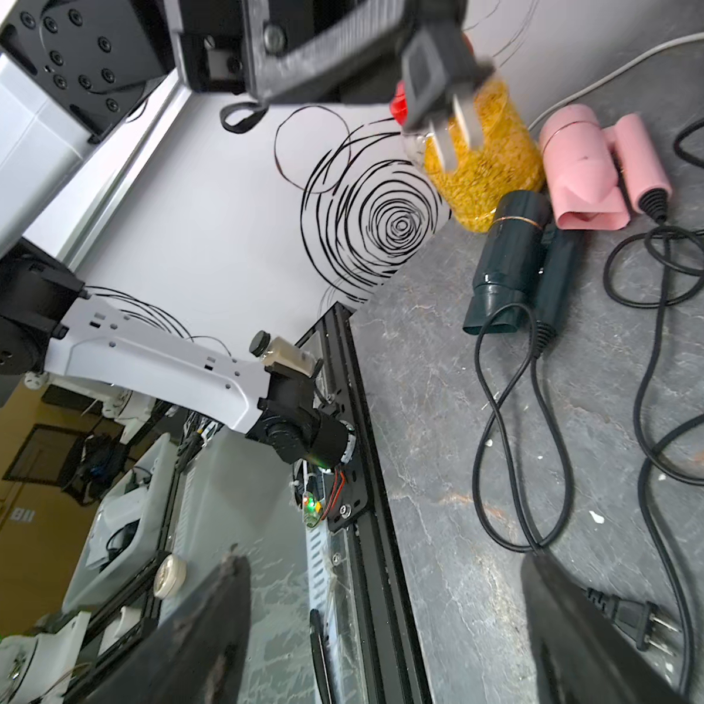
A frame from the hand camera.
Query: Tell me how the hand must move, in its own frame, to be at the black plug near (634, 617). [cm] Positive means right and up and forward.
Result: 15.7, -16.6, 9.2
